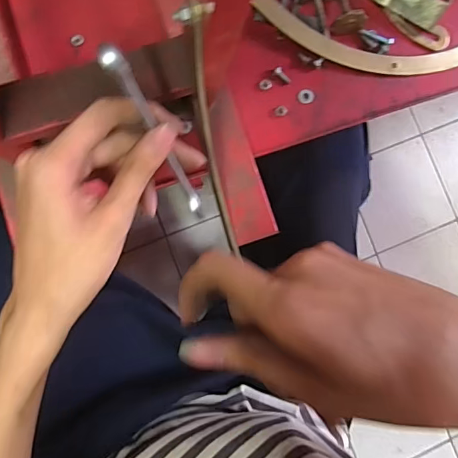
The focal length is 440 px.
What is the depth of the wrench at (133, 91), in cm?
24.9
